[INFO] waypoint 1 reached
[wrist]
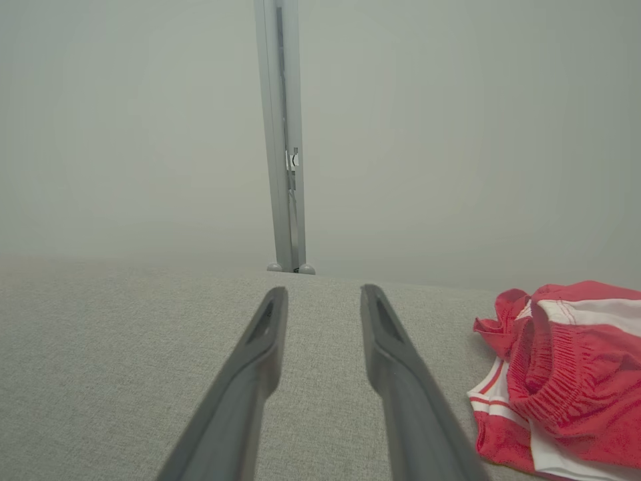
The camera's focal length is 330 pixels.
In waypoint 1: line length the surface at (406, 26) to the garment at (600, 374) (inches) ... 22.8
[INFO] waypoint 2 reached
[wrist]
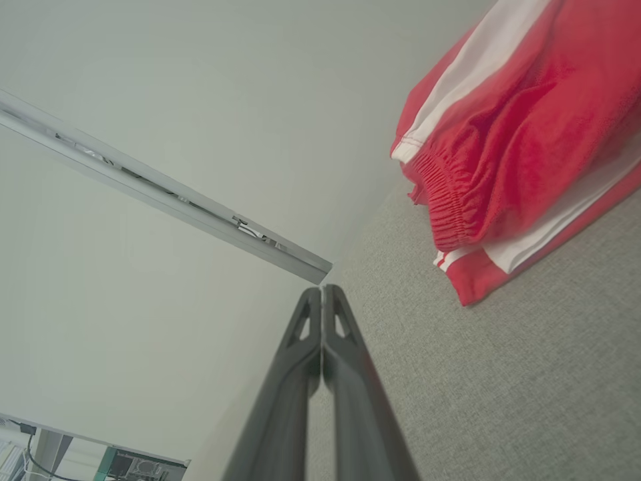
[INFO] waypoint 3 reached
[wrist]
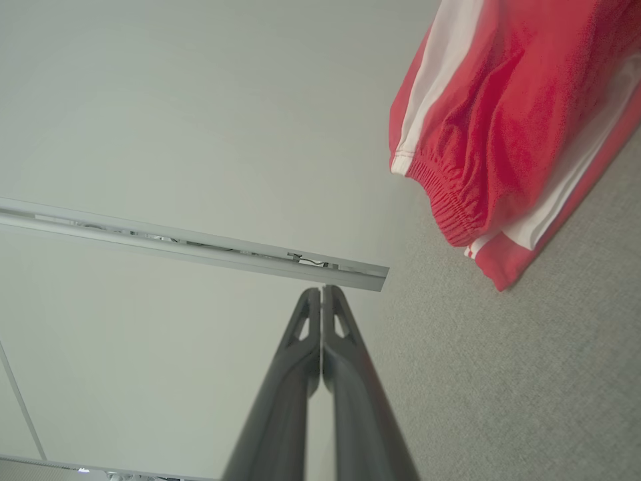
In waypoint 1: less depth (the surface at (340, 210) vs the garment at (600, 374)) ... garment at (600, 374)
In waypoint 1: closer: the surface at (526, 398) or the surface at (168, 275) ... surface at (526, 398)
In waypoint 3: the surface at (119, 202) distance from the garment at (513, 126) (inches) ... 29.4
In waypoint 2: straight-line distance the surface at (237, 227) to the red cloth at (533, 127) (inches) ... 24.3
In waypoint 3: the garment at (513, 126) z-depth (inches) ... 8.1
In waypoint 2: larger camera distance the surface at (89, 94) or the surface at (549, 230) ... surface at (89, 94)
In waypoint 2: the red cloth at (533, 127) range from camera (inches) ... 8.1
